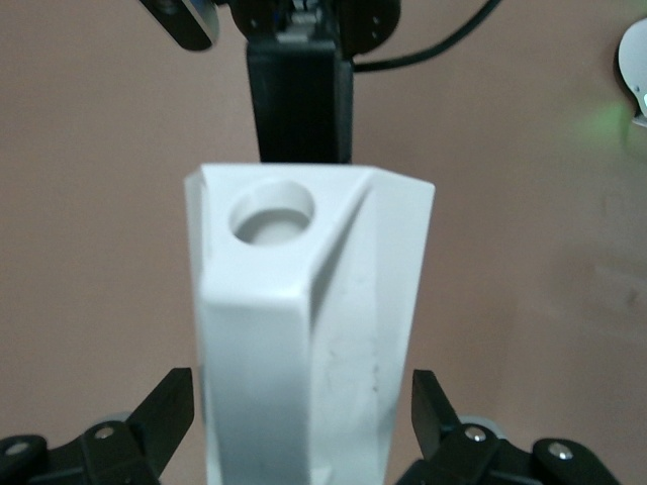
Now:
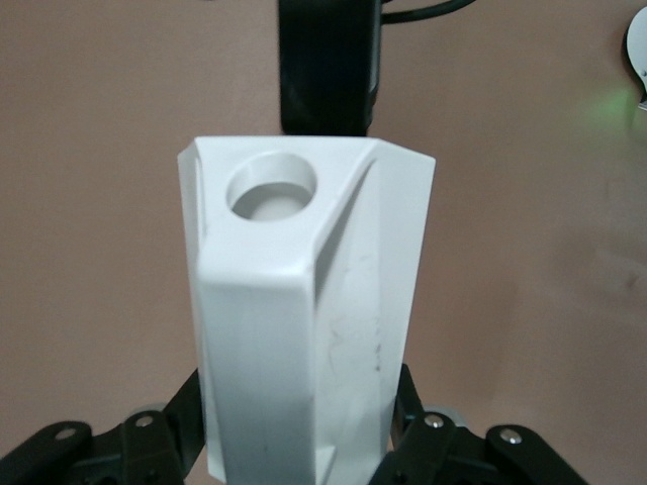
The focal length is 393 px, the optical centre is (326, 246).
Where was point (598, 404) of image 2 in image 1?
[603, 425]
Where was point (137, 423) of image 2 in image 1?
on the gripper
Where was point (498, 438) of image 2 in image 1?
on the gripper
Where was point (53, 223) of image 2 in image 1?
[43, 248]
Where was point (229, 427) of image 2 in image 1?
moved
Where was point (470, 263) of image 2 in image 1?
[467, 282]
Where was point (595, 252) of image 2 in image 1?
[594, 268]
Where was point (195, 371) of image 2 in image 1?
on the gripper
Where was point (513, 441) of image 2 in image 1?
on the gripper
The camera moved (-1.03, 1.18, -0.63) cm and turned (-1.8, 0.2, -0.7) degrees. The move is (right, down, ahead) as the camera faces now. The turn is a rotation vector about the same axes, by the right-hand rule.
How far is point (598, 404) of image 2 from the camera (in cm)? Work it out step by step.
Same point in image 1: (603, 425)
Lens distortion: small
With the camera's turn undone = (603, 425) rotated by (1.8, -0.2, 0.7) degrees = (595, 413)
Shift in y = 413 - 404 = 9 px, too small to triangulate
Estimated depth ~ 58.3 cm
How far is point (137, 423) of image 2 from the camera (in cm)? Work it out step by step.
Same point in image 1: it moves with the camera, so can't triangulate
Estimated depth ~ 11.0 cm
